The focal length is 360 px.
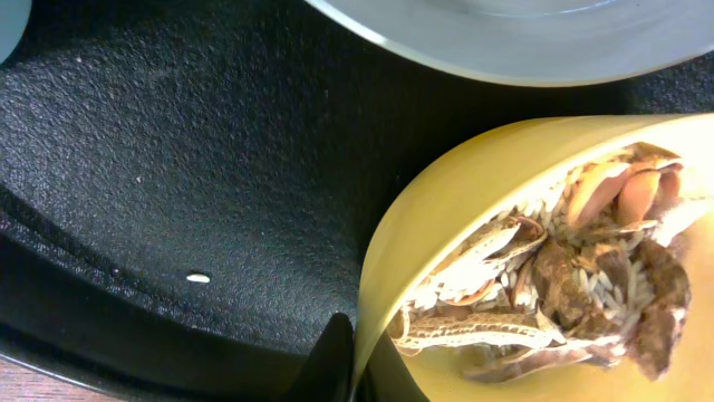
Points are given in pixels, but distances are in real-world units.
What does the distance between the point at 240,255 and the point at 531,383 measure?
103 mm

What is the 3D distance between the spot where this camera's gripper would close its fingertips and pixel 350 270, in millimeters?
27

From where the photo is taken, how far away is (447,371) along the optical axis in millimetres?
116

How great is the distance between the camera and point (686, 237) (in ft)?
0.350

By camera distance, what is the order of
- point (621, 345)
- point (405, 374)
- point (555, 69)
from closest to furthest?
point (405, 374), point (555, 69), point (621, 345)

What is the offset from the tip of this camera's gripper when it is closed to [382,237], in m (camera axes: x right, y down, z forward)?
(0.008, -0.025, 0.005)

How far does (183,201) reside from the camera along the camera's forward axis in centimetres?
10.1

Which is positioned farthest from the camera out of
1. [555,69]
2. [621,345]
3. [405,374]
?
[621,345]

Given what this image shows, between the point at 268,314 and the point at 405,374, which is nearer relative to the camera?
the point at 405,374

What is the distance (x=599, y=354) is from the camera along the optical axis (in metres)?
0.110

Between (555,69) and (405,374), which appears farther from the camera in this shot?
(555,69)

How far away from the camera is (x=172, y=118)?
9.1cm

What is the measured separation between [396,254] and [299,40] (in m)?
0.056

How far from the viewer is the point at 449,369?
0.117 metres

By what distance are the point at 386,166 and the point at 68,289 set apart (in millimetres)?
98

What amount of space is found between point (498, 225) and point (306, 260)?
58 mm

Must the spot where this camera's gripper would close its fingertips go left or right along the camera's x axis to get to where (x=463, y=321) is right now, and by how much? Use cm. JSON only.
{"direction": "right", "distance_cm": 3.2}

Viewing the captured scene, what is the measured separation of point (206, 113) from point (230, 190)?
0.072 feet

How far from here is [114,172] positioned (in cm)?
9.5

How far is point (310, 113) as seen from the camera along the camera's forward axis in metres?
0.095

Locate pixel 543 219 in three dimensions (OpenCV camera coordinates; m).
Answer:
(0.052, 0.005, 0.098)

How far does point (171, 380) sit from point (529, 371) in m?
0.114

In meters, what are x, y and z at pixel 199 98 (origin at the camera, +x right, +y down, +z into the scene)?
(-0.039, -0.025, 0.090)

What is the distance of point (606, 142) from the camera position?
0.211ft

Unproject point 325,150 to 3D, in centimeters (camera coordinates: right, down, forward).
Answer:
(-0.8, -1.4, 10.1)

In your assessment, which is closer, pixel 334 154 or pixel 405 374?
pixel 405 374

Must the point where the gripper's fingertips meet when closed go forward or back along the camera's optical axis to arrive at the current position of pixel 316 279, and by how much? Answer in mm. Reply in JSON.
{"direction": "forward", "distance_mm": 24}
